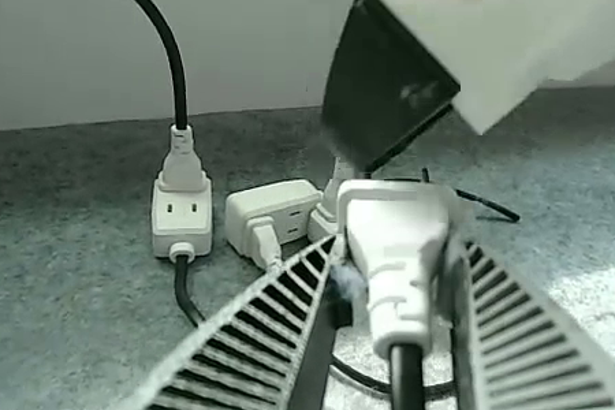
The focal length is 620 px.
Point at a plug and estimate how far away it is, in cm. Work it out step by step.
Pixel: (183, 187)
Endpoints: (181, 130), (181, 242)
Span in pixels = 242 - 130 = 112 px
Actual span ≈ 5.6 cm
Distance from the camera = focal length · actual span / span in pixels = 620 · 5.6 / 112 = 31.0 cm
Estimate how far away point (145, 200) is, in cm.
35.1
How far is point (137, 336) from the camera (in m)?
0.268
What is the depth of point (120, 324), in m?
0.272
